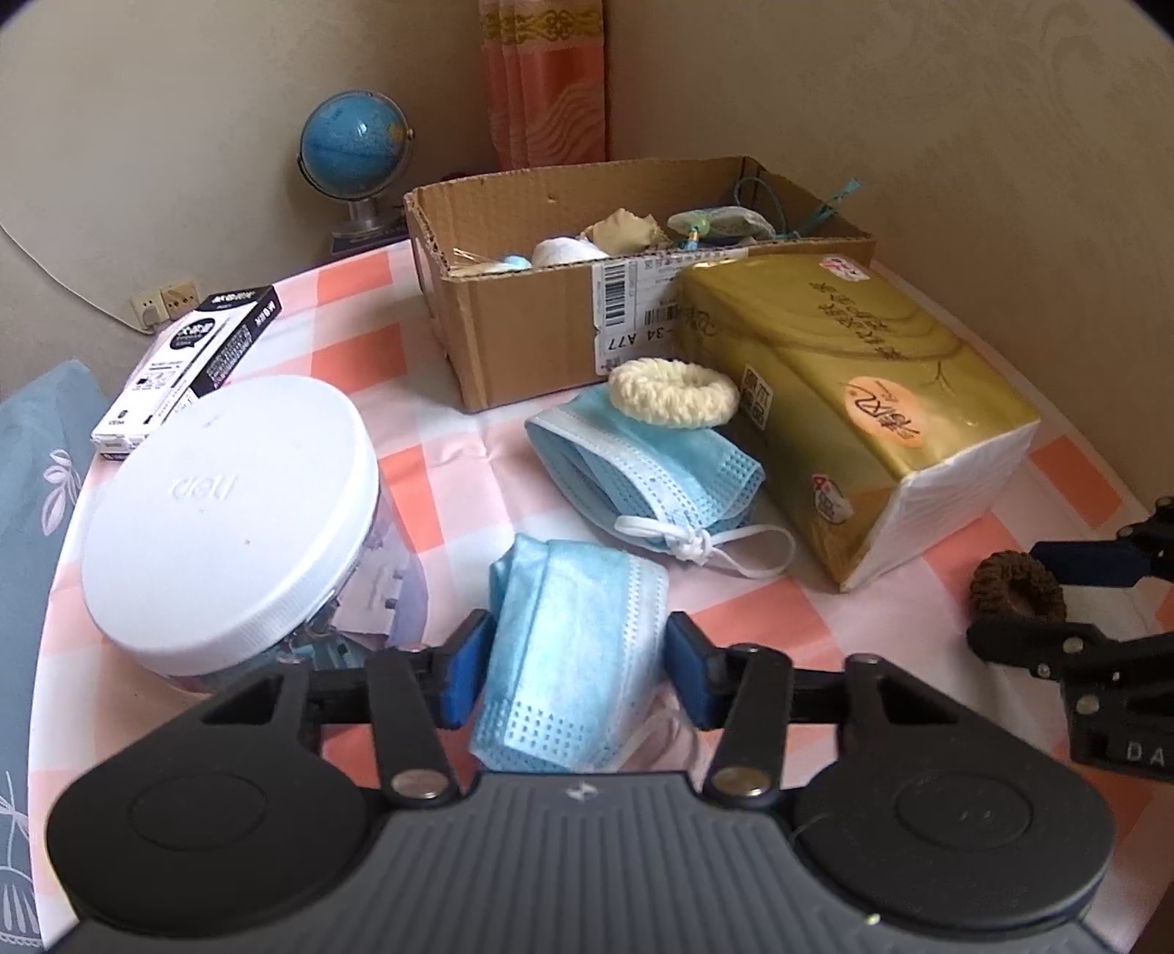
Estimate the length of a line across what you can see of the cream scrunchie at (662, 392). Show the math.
True span ≈ 4.6 cm
Edges: (609, 385), (738, 402)
Span in pixels = √((738 − 609)² + (402 − 385)²) = 130 px
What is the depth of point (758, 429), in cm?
19.2
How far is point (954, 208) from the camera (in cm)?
27.4
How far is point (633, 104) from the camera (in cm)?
61.9
